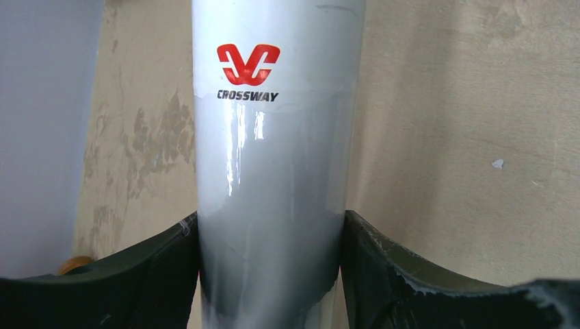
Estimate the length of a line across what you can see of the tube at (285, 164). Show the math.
Actual size ≈ 5.6 cm
Endpoints: (196, 164), (347, 164)
Size in the image = 347 - 196 = 151 px
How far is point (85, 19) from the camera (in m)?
0.508
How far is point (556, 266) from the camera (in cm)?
15.0
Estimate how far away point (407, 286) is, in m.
0.074
